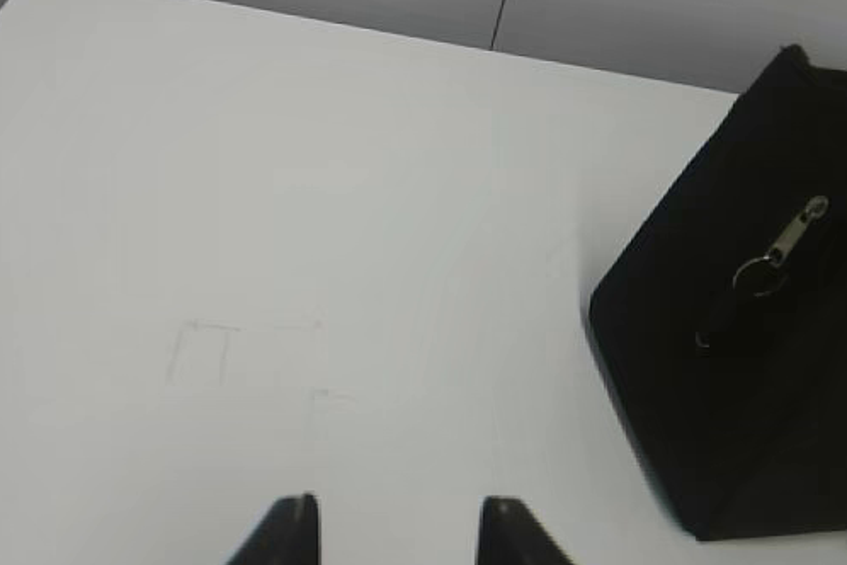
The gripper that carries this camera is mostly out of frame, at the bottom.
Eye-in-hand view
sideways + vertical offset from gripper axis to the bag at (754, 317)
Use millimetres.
right by 155 millimetres, down by 47 millimetres

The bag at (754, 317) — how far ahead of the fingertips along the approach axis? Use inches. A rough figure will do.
about 10 inches

